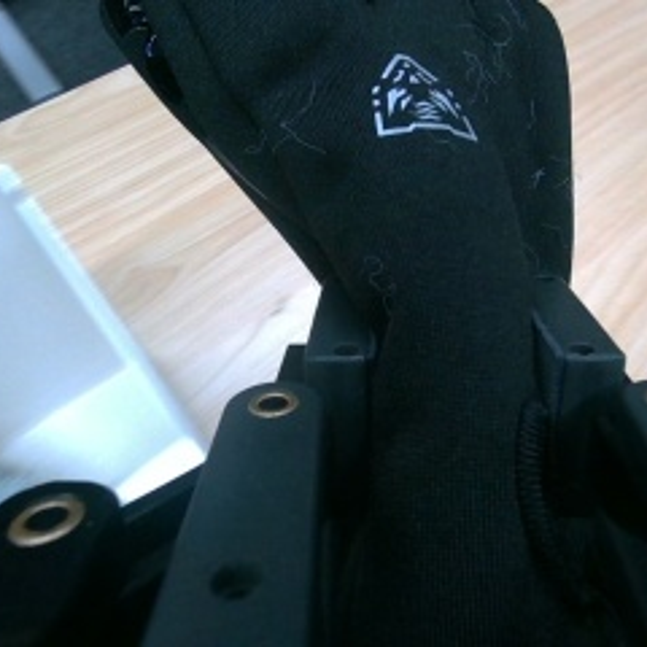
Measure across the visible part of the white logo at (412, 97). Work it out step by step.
Actual size ≈ 1.5 cm
Edges: (370, 96), (459, 99)
Size in pixels = √((459 - 370)² + (99 - 96)²) = 89 px
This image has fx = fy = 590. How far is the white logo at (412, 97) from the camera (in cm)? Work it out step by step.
Distance from the camera = focal length × actual size / size in pixels = 590 × 1.5 / 89 = 9.9 cm
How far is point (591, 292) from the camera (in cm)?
36.1
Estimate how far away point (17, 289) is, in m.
0.236
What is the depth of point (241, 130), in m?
0.103
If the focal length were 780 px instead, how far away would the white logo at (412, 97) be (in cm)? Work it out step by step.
Distance from the camera = focal length × actual size / size in pixels = 780 × 1.5 / 89 = 13.1 cm
